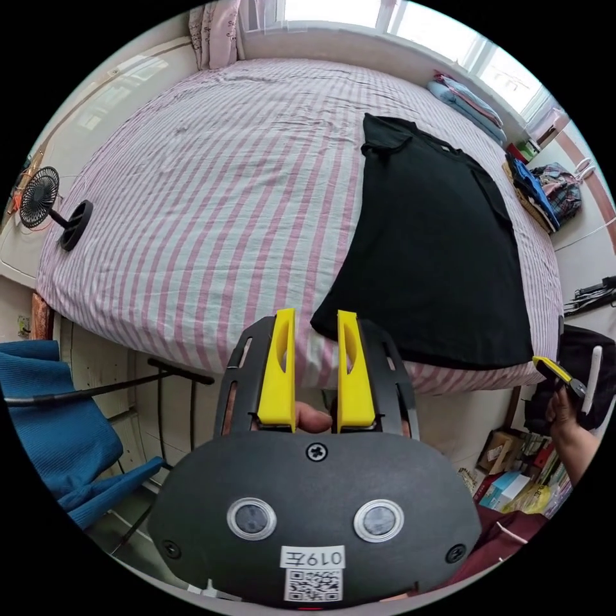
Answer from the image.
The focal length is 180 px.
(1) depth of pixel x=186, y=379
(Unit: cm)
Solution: Close to 73.5 centimeters.
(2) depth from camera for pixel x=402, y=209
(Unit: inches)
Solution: Looks like 10.5 inches.
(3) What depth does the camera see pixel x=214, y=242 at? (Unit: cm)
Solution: Roughly 23.9 centimeters from the viewpoint.
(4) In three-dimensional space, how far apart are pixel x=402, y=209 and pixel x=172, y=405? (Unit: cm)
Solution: The distance is about 119.5 centimeters.
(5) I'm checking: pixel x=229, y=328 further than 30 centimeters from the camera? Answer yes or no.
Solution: No.
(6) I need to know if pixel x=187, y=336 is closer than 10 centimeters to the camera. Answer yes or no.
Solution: No.
